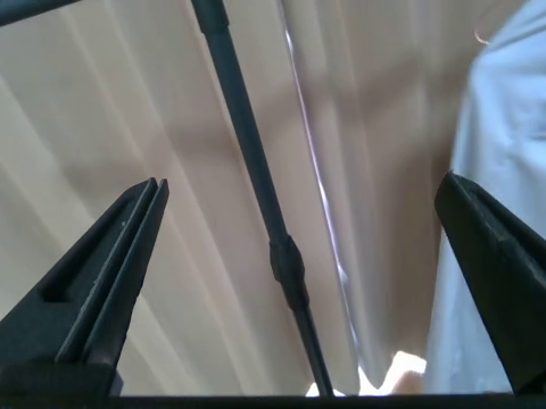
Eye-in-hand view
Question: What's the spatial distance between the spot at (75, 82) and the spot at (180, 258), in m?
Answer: 0.296 meters

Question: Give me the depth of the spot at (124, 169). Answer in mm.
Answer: 497 millimeters

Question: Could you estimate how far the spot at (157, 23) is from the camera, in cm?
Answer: 42.5 centimeters

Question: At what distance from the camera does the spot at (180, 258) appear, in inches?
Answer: 23.6 inches

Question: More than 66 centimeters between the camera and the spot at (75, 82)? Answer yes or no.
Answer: No

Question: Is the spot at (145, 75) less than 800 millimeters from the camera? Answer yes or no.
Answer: Yes

